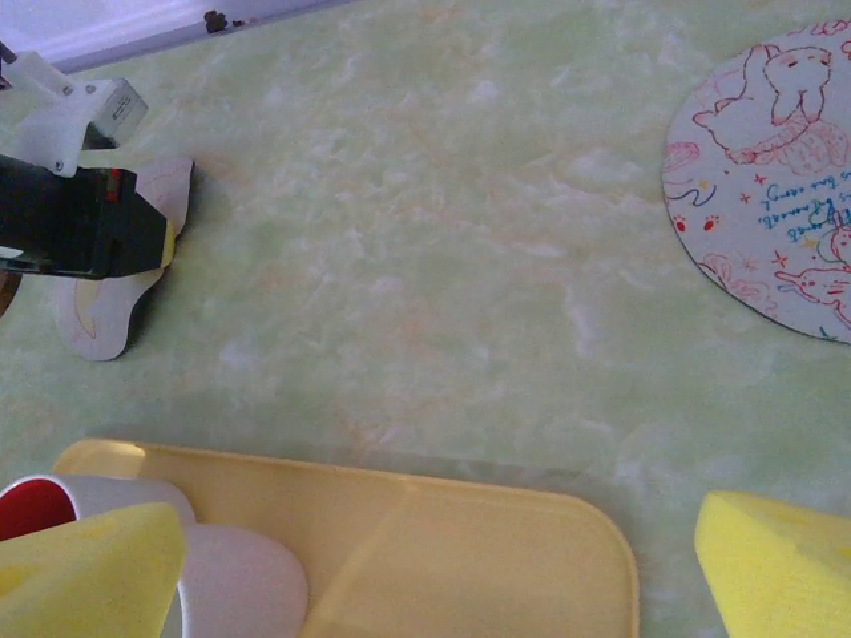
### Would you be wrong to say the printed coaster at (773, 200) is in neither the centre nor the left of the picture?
no

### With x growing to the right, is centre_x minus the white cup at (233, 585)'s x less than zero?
no

